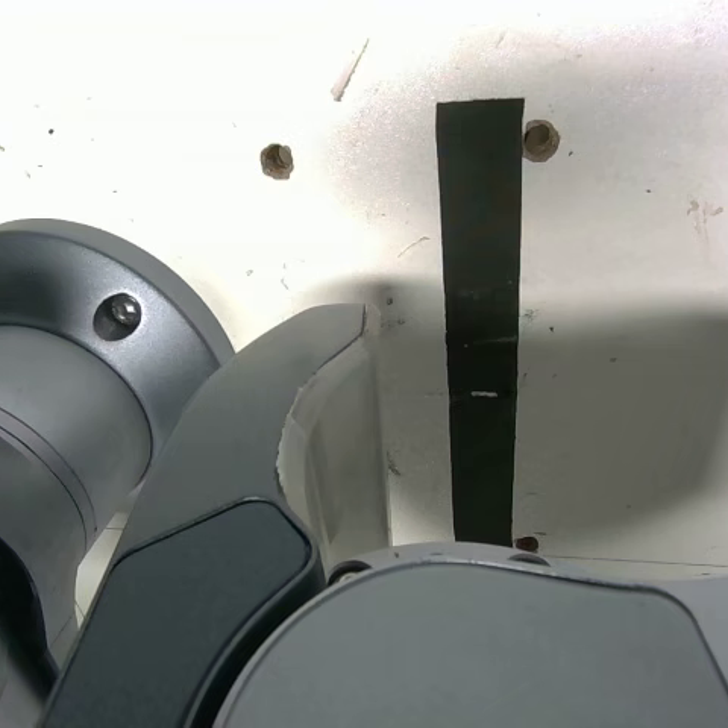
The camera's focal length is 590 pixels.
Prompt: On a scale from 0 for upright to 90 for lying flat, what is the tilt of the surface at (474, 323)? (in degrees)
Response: 90°

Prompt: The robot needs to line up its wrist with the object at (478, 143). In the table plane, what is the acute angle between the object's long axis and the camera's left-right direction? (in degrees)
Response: 84°

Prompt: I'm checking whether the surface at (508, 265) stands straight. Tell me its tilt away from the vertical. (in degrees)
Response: 90°

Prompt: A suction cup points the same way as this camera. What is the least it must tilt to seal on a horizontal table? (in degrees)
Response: 33°

